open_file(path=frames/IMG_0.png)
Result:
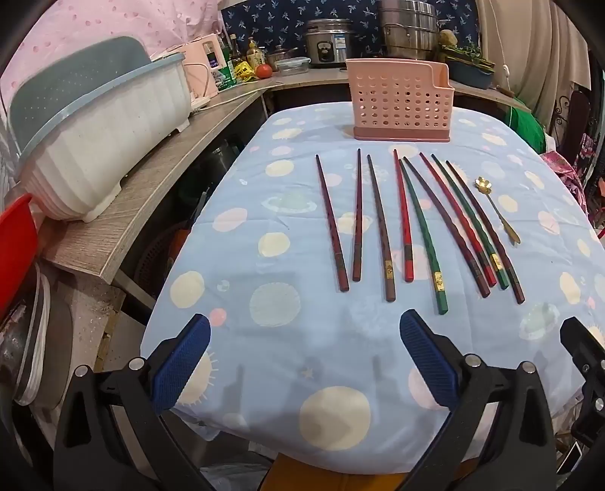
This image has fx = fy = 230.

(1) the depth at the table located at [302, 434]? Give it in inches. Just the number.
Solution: 5.0
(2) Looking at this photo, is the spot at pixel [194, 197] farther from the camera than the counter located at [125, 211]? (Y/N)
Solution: Y
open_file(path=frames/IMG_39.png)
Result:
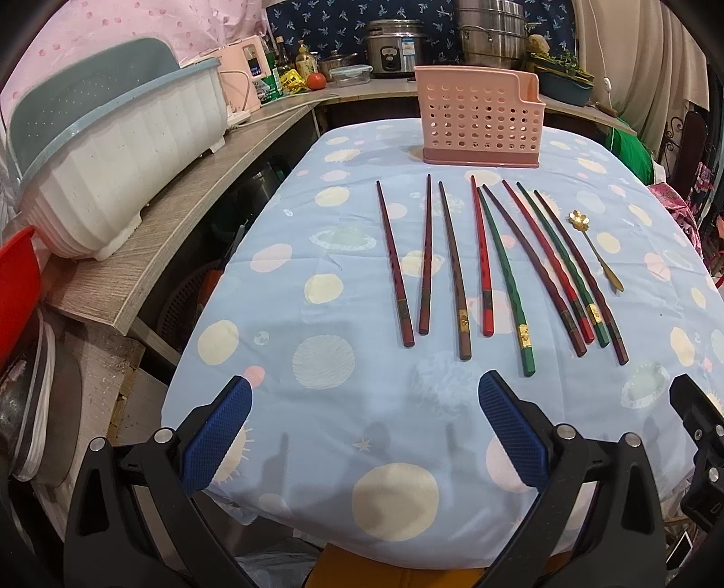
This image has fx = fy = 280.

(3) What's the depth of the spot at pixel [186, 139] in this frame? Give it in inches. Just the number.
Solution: 12.4
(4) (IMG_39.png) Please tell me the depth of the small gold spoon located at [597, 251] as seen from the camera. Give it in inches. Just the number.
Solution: 8.5
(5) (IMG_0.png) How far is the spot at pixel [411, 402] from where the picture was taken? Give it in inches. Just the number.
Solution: 5.0
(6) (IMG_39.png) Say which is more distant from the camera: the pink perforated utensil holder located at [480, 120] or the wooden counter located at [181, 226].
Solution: pink perforated utensil holder
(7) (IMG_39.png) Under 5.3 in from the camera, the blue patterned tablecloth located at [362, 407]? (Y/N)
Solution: N
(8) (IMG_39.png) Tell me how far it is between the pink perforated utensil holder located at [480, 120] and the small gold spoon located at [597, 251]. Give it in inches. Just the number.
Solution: 8.9
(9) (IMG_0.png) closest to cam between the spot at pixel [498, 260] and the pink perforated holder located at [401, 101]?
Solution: spot at pixel [498, 260]
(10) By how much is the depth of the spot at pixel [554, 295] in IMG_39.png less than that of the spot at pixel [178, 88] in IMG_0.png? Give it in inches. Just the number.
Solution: 5.9
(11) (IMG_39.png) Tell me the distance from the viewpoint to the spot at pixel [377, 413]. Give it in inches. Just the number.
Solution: 6.6
